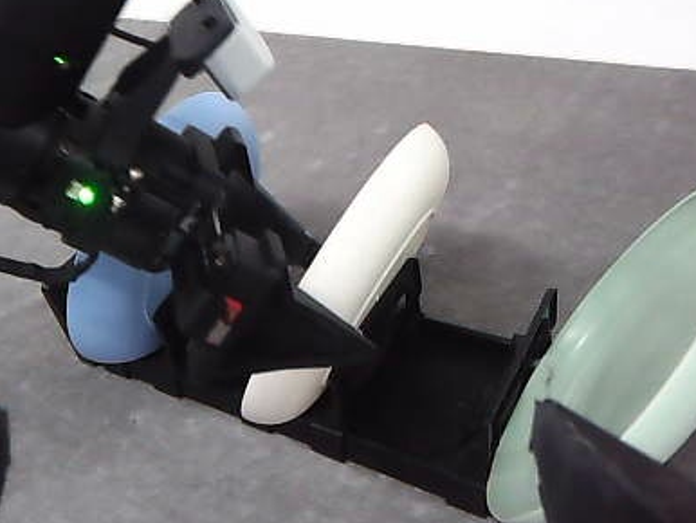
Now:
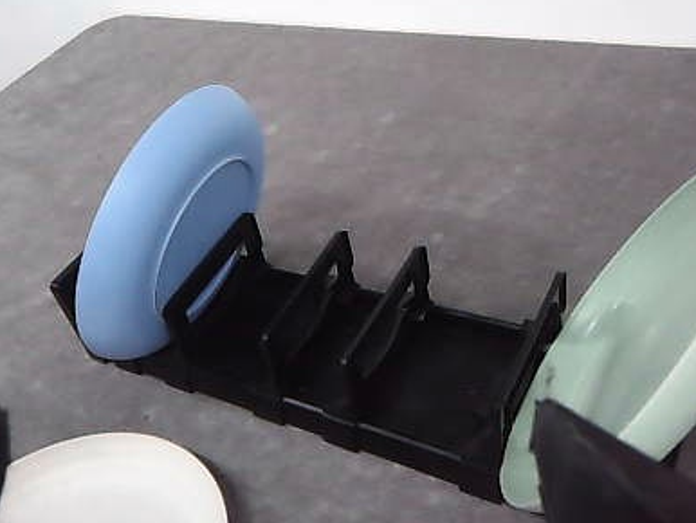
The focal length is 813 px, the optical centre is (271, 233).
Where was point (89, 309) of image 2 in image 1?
[79, 311]
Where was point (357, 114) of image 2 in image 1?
[353, 124]
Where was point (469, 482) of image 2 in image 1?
[455, 495]
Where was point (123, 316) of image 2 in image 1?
[114, 319]
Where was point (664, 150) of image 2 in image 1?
[656, 170]
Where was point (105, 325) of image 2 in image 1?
[95, 328]
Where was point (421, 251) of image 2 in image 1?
[413, 263]
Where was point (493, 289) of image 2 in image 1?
[483, 303]
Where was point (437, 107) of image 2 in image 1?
[432, 120]
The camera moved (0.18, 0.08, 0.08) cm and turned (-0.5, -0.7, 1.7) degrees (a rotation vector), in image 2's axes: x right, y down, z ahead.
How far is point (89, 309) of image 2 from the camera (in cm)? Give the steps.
Same point in image 1: (79, 311)
Lens distortion: small
With the camera's turn undone = (79, 311) rotated by (0.5, 0.7, -1.7) degrees = (92, 309)
Parallax in x = 92 - 89 = 3 px, too small to triangulate
Depth ≈ 49.0 cm
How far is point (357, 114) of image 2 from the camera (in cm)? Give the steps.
Same point in image 1: (353, 124)
Lens distortion: small
With the camera's turn undone = (353, 124) rotated by (0.5, 0.7, -1.7) degrees = (360, 114)
Parallax in x = 360 - 357 = 3 px, too small to triangulate
Depth ≈ 78.8 cm
